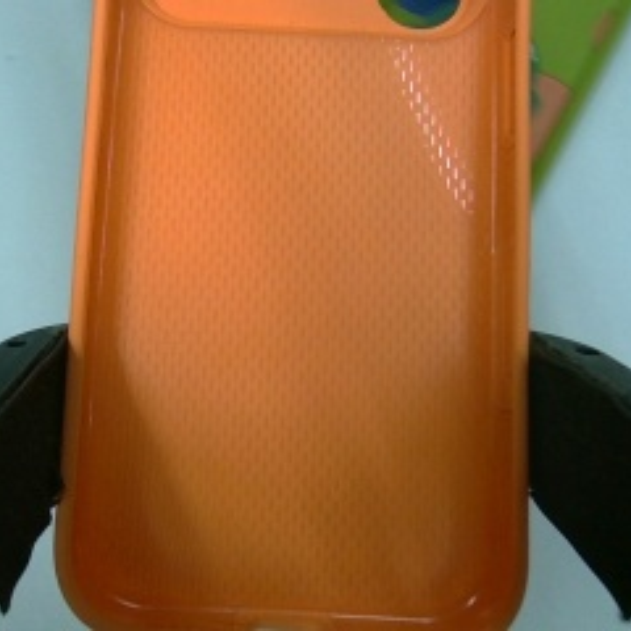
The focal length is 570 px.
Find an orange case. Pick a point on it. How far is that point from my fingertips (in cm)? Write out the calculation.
Where the fingertips would meet: pixel (279, 348), depth ≈ 11.2 cm
Orange case: pixel (298, 495), depth ≈ 8.3 cm
Ahead = object depth − fingertip depth = 8.3 − 11.2 = -2.9 cm
Right of the fingertips ≈ 0.1 cm
Down from the fingertips ≈ 2.0 cm
Distance = √(ahead² + right² + down²) = √((-2.9)² + 0.1² + 2.0²) = 3.5 cm
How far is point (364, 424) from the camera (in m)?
0.084
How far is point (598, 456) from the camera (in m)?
0.070
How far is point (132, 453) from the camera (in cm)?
8.3
